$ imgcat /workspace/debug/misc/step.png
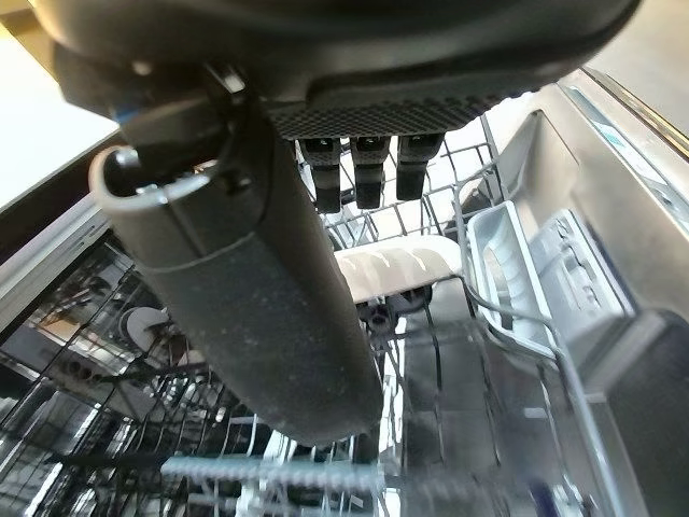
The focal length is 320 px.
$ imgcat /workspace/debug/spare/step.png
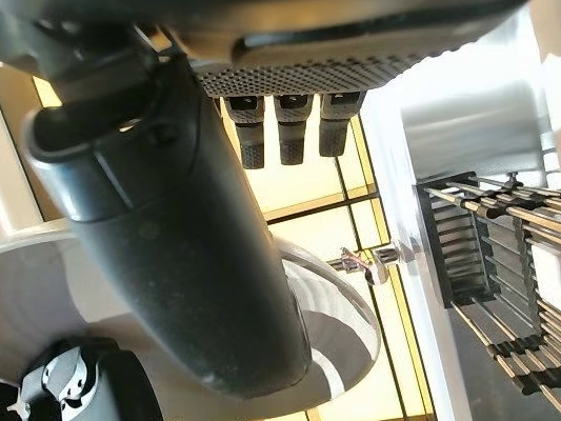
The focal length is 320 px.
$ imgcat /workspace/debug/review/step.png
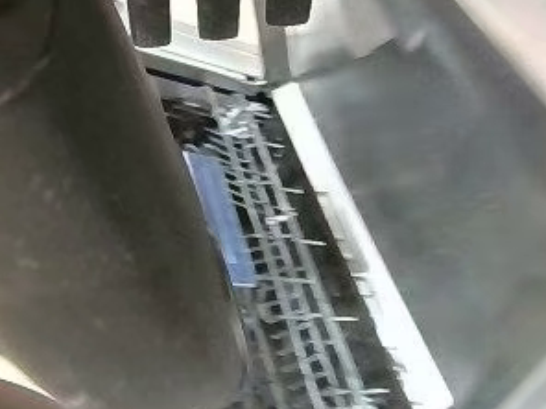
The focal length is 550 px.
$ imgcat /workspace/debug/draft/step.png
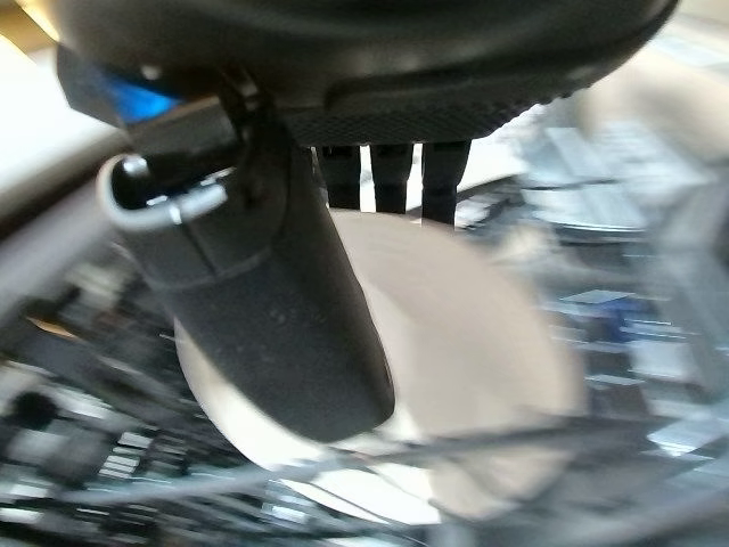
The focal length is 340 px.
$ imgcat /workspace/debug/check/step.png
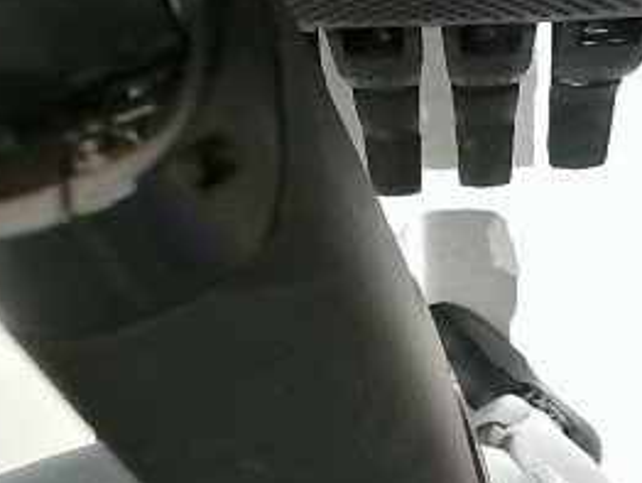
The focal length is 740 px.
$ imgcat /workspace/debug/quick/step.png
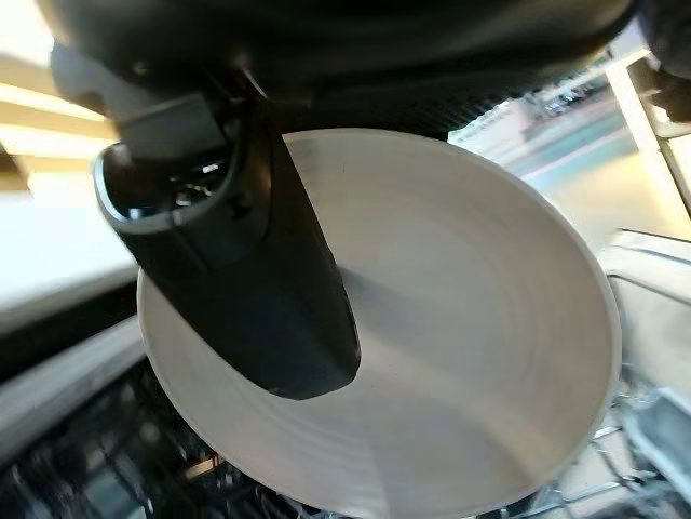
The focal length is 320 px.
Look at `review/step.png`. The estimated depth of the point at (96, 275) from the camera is 68 mm.
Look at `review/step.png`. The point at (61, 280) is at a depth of 67 mm.
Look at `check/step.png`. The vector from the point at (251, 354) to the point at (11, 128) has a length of 23 mm.
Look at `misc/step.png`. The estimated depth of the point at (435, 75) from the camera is 50 mm.
